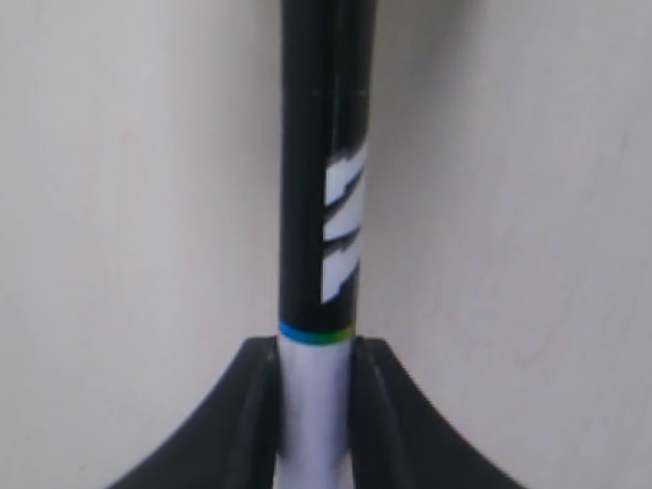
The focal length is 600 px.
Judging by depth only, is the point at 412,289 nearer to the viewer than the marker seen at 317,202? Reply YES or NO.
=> NO
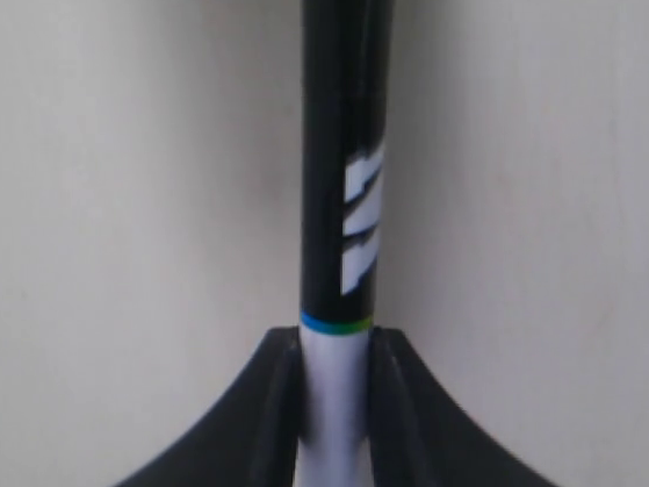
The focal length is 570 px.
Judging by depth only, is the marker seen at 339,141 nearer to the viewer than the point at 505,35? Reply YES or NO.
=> YES
